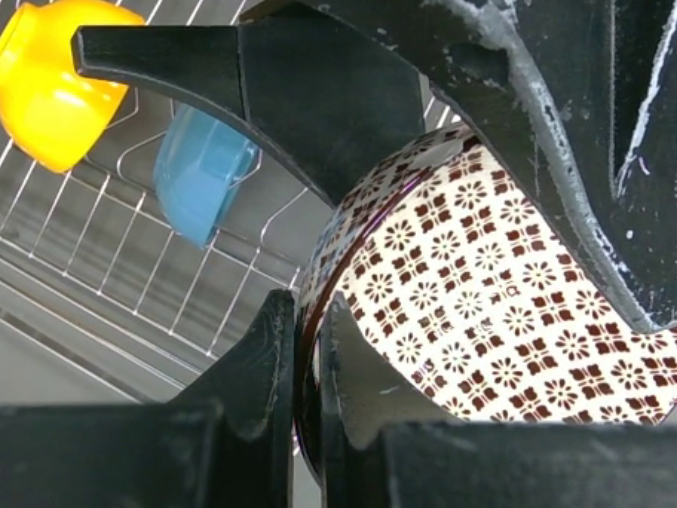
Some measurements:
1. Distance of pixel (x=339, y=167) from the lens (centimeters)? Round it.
About 15 centimetres
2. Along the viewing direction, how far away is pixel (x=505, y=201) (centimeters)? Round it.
About 16 centimetres
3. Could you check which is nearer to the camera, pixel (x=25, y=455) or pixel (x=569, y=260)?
Pixel (x=25, y=455)
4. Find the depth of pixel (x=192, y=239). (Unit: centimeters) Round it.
About 34 centimetres
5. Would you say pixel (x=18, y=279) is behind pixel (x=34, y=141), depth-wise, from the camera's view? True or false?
True
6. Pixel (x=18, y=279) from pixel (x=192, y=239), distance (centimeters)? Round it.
About 18 centimetres
